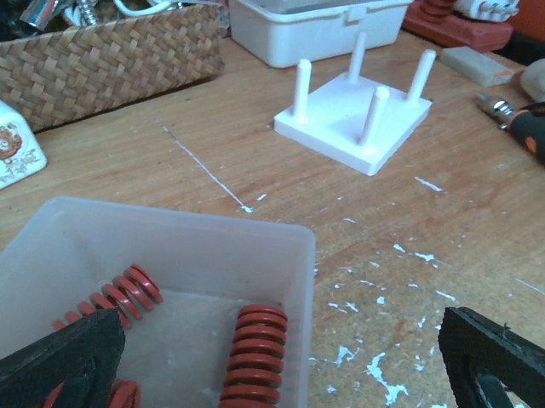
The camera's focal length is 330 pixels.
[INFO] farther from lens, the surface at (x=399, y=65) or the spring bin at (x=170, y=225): surface at (x=399, y=65)
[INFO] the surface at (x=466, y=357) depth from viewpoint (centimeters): 8.2
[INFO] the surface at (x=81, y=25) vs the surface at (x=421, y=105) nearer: surface at (x=81, y=25)
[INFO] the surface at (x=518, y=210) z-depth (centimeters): 29.4
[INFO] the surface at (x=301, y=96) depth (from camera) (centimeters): 33.0
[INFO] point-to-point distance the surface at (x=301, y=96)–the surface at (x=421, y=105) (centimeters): 15.6
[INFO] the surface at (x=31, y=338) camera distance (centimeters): 16.6
